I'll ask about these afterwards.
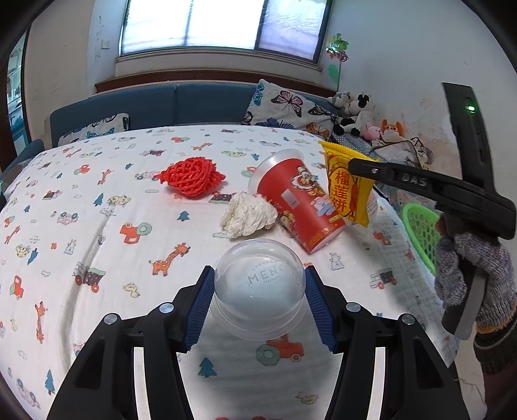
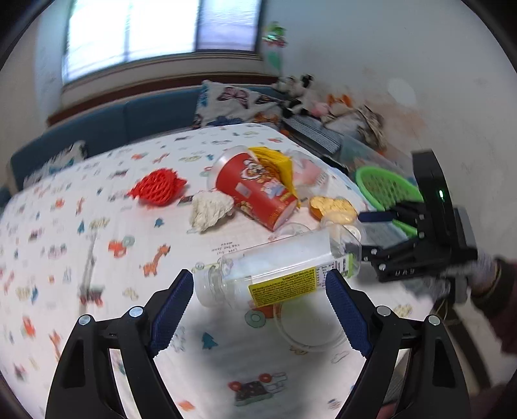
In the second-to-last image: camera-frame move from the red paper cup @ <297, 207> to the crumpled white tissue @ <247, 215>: 55 mm to the left, 9 mm down and 3 mm back
